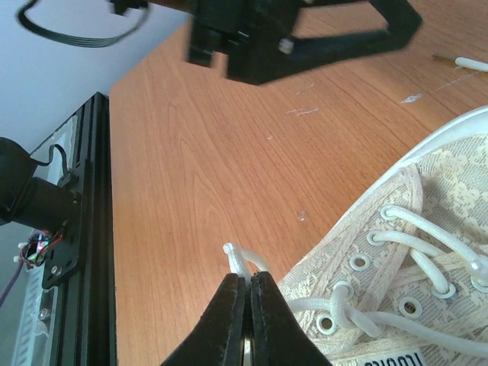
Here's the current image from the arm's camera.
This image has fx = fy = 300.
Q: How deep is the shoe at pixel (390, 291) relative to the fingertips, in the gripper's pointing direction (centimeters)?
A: 2.4
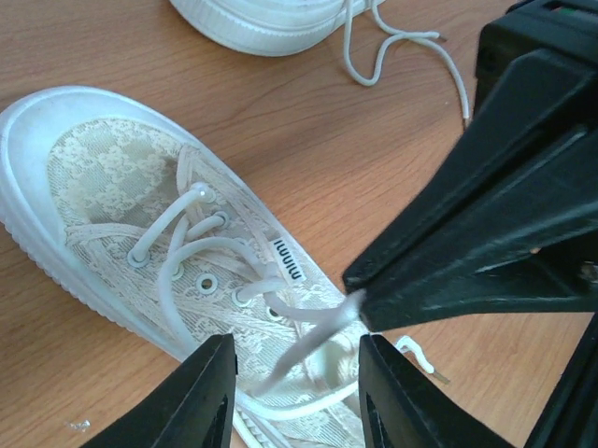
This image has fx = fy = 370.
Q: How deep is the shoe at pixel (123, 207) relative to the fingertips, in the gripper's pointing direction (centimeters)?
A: 8.7
